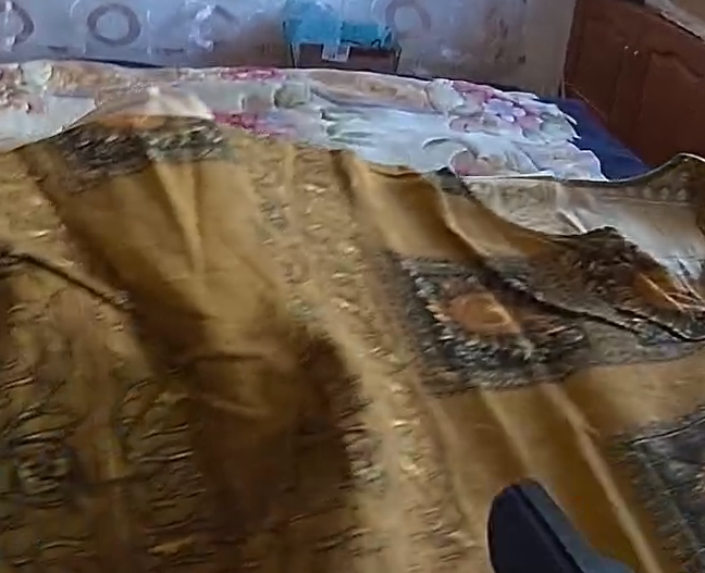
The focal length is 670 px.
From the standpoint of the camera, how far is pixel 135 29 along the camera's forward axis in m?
1.826

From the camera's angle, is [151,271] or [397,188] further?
[397,188]

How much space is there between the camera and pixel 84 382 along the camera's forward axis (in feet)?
0.604

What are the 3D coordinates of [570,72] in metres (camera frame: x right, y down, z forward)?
(0.796, -0.743, 2.221)

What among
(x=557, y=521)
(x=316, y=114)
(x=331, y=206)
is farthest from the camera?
(x=316, y=114)

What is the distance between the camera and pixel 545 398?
25.2 centimetres

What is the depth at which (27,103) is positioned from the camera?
1064 millimetres

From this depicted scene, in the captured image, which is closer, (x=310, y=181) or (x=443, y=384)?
(x=443, y=384)

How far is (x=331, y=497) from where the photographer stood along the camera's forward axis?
169 mm

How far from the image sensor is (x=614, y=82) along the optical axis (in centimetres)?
199.8

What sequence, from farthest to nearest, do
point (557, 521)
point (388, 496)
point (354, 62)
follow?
point (354, 62), point (388, 496), point (557, 521)

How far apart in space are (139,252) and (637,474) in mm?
192

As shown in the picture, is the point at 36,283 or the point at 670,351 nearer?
the point at 36,283

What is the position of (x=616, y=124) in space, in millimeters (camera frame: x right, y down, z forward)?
(865, -511, 2014)

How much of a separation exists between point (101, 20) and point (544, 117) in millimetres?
1279

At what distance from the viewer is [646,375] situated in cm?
26.6

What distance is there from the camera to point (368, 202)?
35.1cm

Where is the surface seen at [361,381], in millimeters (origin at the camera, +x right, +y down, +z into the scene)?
(3, 29, 206)

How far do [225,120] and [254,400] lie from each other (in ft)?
3.287

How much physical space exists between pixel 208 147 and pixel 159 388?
0.138m

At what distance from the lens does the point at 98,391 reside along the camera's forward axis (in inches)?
7.30

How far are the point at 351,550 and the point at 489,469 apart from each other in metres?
0.080

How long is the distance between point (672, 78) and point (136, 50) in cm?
158.4
